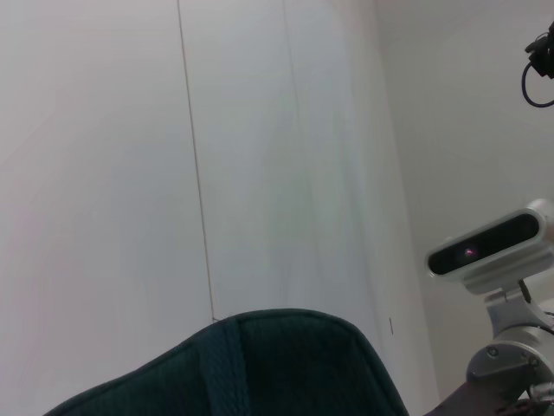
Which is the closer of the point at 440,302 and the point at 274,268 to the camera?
the point at 274,268

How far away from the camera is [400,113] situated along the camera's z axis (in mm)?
1737

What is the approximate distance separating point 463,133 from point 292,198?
0.88 m

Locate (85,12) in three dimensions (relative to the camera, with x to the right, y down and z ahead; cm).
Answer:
(-21.1, -22.5, 60.5)

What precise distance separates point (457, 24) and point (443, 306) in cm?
87.7

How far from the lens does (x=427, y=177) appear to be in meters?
1.67

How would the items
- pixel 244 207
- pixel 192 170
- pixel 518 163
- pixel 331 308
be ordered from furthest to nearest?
pixel 518 163
pixel 331 308
pixel 244 207
pixel 192 170

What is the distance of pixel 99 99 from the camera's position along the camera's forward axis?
0.60m

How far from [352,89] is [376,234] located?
396mm

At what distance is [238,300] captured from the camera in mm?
762

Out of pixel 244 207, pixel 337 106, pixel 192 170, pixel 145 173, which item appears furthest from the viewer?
pixel 337 106

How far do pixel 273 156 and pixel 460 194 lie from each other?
885 mm

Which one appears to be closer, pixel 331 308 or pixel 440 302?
pixel 331 308

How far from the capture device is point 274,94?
1.00 meters

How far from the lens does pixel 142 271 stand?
60.4 cm

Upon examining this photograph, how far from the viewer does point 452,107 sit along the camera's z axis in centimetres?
165.0

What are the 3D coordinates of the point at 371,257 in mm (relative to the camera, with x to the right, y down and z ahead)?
(245, 115, 1287)

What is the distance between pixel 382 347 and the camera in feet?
4.05

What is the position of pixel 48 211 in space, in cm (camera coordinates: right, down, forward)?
(-21.3, 0.0, 51.0)

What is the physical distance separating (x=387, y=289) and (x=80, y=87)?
97.4 centimetres

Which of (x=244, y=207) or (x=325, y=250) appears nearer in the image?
(x=244, y=207)

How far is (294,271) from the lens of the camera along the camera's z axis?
92.5 cm

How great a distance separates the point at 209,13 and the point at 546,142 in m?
1.10
